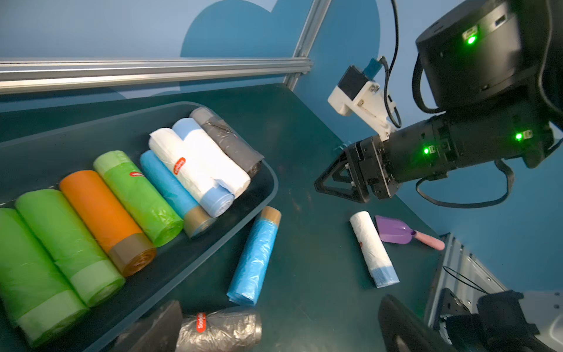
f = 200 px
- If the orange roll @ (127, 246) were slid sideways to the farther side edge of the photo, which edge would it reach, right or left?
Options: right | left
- right
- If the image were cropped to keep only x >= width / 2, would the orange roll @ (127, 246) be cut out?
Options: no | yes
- yes
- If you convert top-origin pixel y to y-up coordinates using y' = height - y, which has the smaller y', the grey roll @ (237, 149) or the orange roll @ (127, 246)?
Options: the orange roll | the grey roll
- the orange roll
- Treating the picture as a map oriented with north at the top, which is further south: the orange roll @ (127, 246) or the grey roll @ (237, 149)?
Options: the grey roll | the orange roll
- the orange roll
